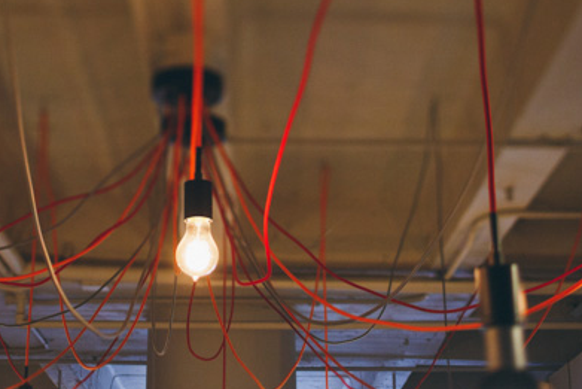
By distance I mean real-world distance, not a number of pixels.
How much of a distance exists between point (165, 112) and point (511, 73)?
138cm

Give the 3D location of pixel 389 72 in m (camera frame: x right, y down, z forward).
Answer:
(0.40, -0.50, 3.99)

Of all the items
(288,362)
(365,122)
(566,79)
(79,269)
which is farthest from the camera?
(288,362)

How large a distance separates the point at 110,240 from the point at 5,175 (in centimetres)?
98

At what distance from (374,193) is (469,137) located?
1.03 m

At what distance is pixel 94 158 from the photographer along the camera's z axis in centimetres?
477

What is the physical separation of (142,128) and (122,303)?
2173 millimetres

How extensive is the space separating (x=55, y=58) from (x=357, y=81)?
1.26 m

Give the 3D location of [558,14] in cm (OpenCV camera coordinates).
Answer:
(85, -58, 314)

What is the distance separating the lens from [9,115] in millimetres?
4263

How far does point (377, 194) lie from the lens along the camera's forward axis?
537 cm

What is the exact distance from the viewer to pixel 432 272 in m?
5.92

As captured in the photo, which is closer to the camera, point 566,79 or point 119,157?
point 566,79

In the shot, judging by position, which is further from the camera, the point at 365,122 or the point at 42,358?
the point at 42,358

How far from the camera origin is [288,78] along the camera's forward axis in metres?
3.98

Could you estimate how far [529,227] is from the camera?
6.01m

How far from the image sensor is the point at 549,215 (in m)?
5.10

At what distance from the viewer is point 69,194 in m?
5.20

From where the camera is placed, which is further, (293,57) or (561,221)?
(561,221)

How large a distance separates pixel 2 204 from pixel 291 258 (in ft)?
6.16

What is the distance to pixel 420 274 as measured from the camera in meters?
5.90

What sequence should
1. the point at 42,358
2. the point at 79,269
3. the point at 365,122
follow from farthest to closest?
the point at 42,358, the point at 79,269, the point at 365,122

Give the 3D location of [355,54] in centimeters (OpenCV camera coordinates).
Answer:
(25, -56, 385)
